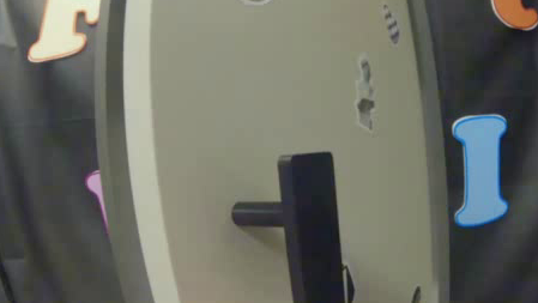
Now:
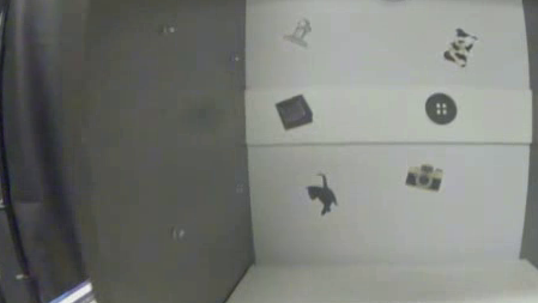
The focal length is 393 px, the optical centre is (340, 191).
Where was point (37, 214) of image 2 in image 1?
[23, 268]
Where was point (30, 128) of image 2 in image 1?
[13, 203]
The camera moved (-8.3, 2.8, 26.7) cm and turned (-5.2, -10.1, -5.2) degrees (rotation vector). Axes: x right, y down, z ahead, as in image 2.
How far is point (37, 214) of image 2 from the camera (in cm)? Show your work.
Same point in image 1: (23, 268)
Lens distortion: too large to triangulate
Depth by eye ~ 53.5 cm
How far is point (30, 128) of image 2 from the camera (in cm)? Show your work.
Same point in image 1: (13, 203)
Lens distortion: too large to triangulate
Depth by eye ~ 50.4 cm
